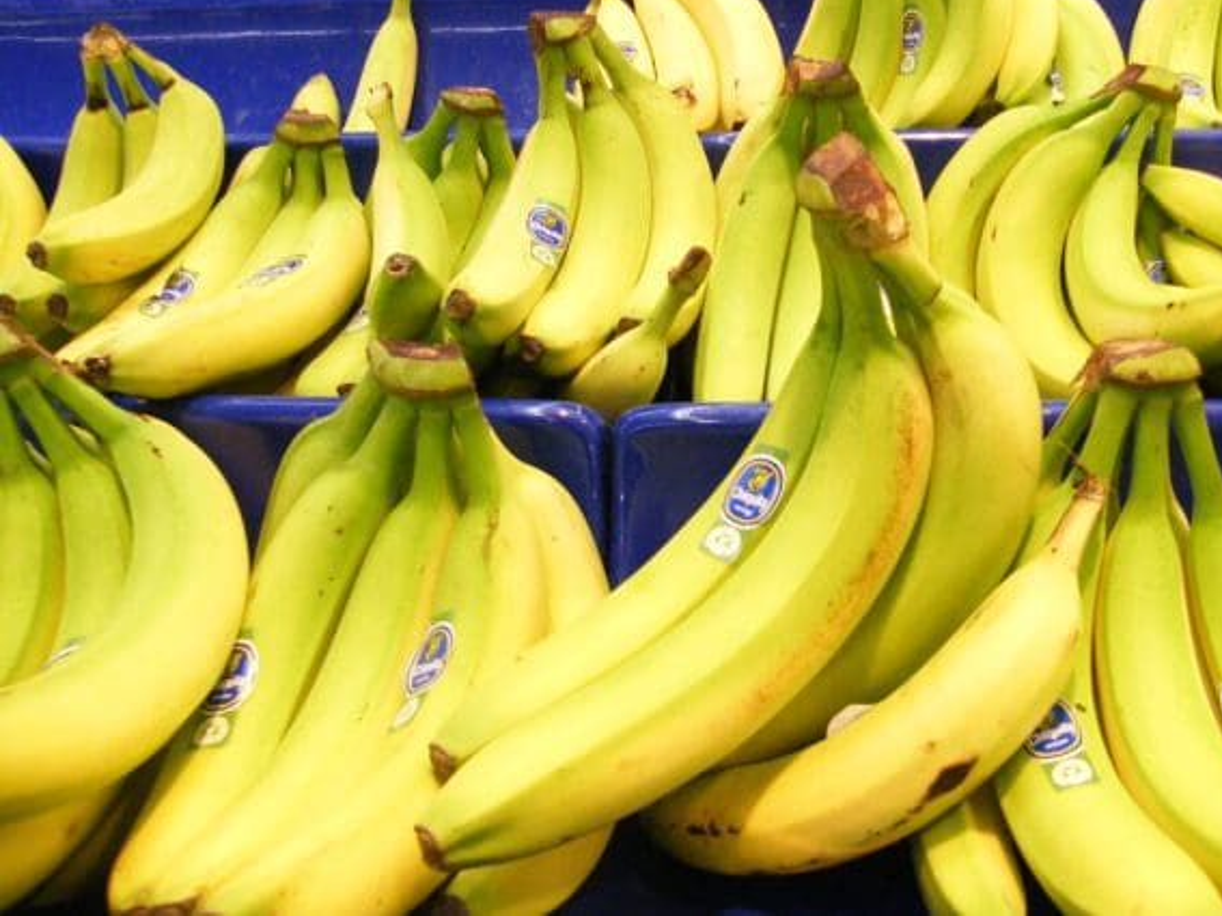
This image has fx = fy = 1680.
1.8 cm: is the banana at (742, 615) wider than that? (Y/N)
Y.
